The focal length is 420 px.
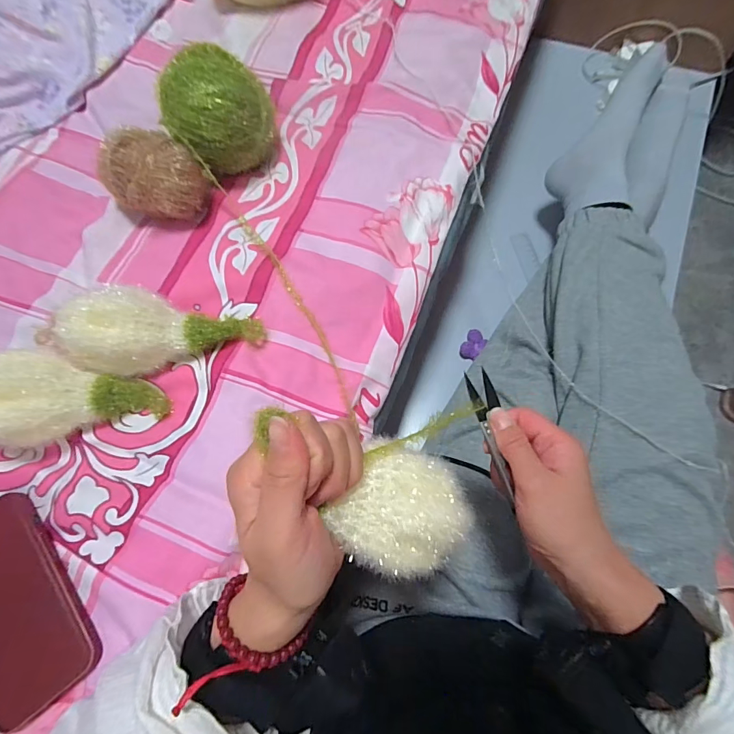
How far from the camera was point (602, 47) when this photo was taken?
80.9 cm

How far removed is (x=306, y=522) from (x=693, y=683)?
22.4cm

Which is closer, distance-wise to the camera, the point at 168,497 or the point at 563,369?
the point at 168,497

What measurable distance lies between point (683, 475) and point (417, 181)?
0.378 metres

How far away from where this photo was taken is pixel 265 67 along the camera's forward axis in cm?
49.0

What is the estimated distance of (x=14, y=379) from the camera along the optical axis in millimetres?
302

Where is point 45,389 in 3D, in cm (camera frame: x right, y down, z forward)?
(-24.2, 1.7, 31.4)

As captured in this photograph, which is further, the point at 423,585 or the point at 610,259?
the point at 610,259

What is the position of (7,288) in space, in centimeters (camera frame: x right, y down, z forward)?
(-34.1, -7.4, 39.6)

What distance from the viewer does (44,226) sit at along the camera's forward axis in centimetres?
42.8

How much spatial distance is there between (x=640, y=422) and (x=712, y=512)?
97mm

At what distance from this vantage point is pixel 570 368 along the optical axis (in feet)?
1.505

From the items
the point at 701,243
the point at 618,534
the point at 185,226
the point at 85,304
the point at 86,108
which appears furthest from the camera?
the point at 701,243

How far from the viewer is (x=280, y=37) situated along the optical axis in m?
0.516

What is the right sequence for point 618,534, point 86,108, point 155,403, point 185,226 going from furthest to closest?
point 86,108
point 185,226
point 618,534
point 155,403

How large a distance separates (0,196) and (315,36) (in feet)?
1.323

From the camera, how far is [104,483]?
1.068 ft

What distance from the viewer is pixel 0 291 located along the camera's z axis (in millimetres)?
394

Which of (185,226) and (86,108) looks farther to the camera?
(86,108)

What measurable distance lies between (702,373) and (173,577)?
1024mm

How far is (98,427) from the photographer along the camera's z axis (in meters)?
0.346

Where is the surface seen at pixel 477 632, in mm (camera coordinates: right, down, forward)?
(96, 230, 362)

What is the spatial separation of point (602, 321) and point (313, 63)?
449mm
